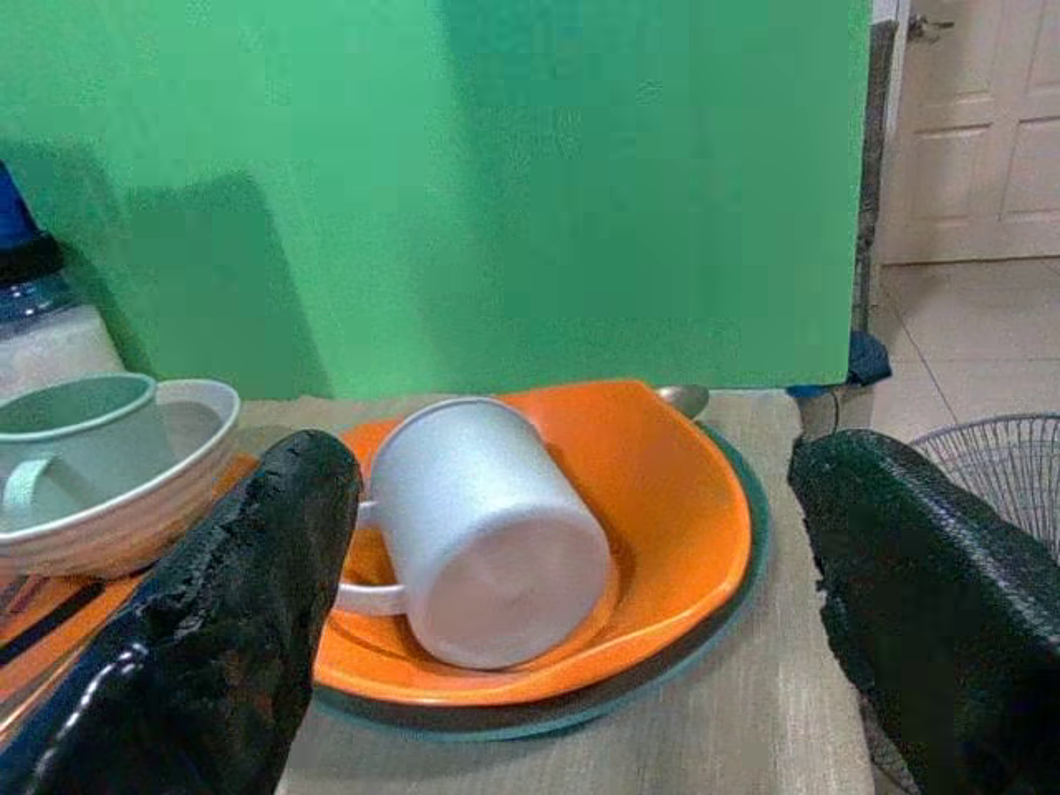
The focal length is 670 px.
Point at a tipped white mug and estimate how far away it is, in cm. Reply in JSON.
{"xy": [486, 525], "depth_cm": 22.8}
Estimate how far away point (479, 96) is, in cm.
39.2
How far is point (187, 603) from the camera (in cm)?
6.3
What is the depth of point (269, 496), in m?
0.079
